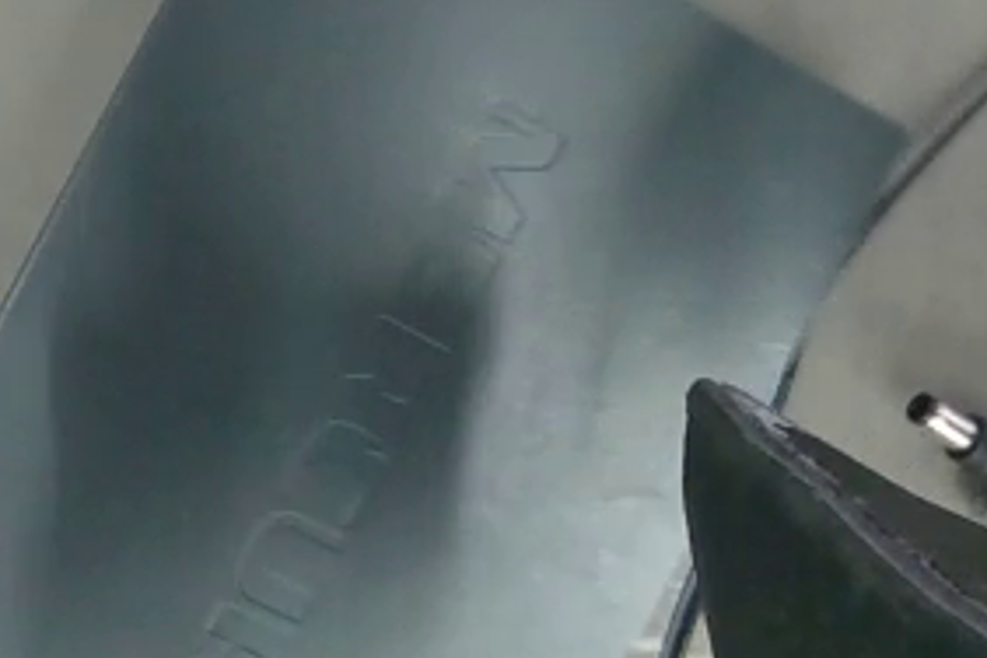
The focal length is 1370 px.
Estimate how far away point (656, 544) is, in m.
0.19
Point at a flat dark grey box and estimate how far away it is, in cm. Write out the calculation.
Pixel: (397, 561)
Endpoints: (9, 292), (639, 627)
Size in pixels = √((639 − 9)² + (627 − 292)²) = 714 px
True size ≈ 9.8 cm
Distance = focal length × true size ÷ size in pixels = 1370 × 9.8 ÷ 714 = 18.8 cm
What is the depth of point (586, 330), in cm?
18.5
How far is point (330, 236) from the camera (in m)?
0.18
